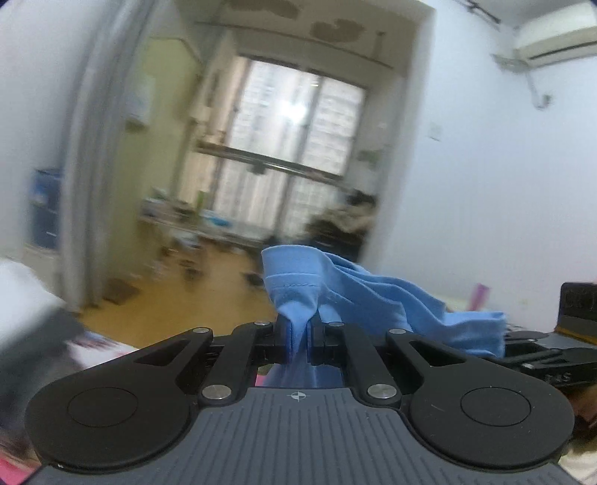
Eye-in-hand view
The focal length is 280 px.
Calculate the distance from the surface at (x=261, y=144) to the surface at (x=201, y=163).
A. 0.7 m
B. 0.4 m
A
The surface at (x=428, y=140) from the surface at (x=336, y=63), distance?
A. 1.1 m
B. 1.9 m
B
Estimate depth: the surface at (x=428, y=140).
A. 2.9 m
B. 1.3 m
B
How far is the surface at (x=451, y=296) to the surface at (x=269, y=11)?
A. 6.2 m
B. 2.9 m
B
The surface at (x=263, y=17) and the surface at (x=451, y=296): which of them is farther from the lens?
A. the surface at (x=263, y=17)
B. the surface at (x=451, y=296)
A
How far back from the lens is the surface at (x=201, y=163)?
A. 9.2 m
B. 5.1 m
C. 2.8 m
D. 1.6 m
C
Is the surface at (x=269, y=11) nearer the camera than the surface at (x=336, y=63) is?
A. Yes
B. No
A
